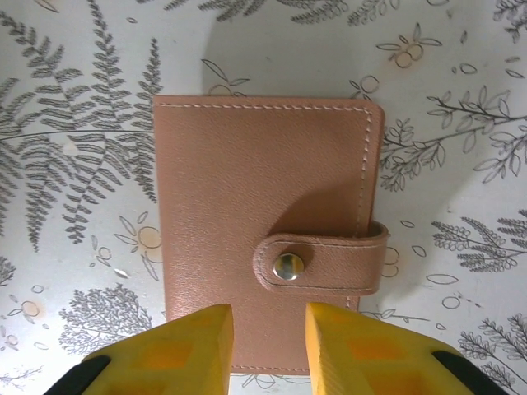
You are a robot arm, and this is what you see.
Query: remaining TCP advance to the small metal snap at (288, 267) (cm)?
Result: 1.5
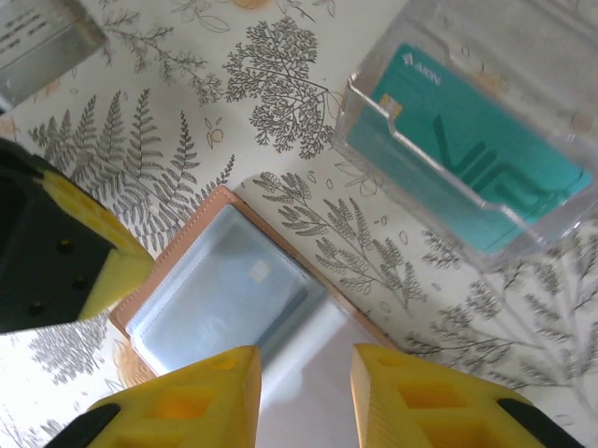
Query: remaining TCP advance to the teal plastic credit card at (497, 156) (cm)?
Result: 7.3
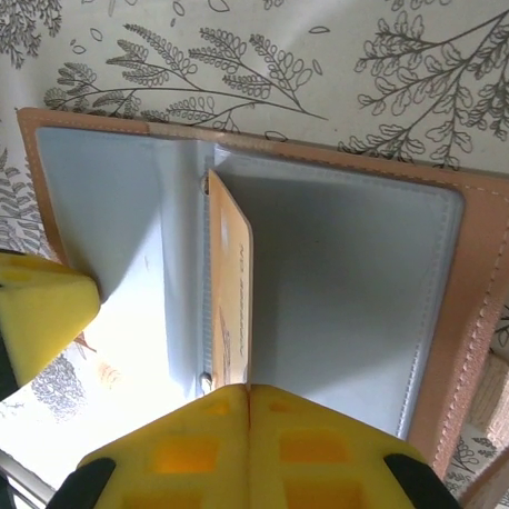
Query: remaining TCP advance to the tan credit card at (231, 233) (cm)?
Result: 3.1
